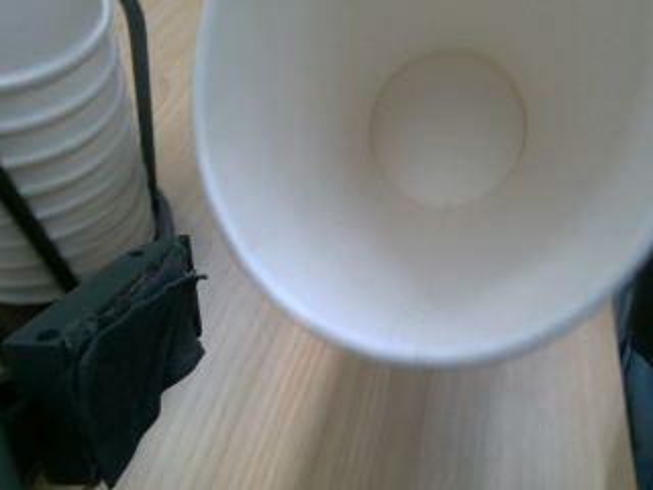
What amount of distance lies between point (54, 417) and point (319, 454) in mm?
159

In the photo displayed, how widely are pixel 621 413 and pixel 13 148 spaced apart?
0.304 m

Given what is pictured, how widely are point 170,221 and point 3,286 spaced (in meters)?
0.080

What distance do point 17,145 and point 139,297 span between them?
104mm

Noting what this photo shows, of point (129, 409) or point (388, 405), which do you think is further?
point (388, 405)

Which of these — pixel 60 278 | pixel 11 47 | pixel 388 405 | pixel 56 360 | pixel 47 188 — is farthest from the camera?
pixel 388 405

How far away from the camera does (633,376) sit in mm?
248

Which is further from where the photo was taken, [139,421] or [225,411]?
[225,411]

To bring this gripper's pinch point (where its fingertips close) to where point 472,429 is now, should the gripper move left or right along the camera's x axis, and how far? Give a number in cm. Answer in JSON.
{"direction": "right", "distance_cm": 5.4}

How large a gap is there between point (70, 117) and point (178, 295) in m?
0.104

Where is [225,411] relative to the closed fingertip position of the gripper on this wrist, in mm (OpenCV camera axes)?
(-66, 68, 94)

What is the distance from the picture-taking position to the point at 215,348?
22.3 centimetres

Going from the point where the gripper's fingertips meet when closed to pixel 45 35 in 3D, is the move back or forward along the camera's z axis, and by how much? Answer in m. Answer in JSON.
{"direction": "forward", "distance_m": 0.021}

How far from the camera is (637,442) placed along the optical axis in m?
0.225

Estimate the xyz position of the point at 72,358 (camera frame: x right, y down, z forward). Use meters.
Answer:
(-0.034, 0.015, 0.062)

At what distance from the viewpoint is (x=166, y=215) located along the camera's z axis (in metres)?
0.253

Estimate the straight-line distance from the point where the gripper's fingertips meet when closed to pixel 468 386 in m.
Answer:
0.148

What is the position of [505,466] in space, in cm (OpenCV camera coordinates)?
(8.8, 10.9, 20.9)

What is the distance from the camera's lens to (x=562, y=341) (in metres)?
0.257

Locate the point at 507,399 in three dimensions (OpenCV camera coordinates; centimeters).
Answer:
(9.7, 8.3, 23.0)

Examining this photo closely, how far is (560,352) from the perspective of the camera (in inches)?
9.94

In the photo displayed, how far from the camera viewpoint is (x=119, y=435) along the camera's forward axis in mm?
70

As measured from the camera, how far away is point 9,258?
18.3 cm

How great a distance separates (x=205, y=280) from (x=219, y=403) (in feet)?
0.218

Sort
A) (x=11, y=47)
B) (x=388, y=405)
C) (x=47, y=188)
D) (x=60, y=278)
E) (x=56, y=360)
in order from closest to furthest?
1. (x=56, y=360)
2. (x=11, y=47)
3. (x=47, y=188)
4. (x=60, y=278)
5. (x=388, y=405)

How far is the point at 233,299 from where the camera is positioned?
0.240 metres

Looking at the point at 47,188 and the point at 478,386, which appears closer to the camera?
the point at 47,188
